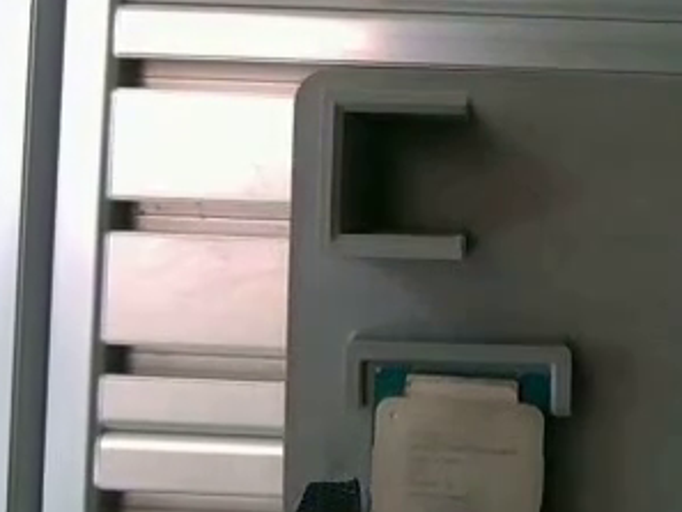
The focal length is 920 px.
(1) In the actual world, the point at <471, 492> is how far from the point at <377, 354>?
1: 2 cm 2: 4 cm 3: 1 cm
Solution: 2
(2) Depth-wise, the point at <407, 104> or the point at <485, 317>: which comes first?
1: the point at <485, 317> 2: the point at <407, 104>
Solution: 2
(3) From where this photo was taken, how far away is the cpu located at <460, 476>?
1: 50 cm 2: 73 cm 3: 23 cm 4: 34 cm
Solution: 3
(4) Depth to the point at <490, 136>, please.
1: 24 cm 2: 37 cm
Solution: 1
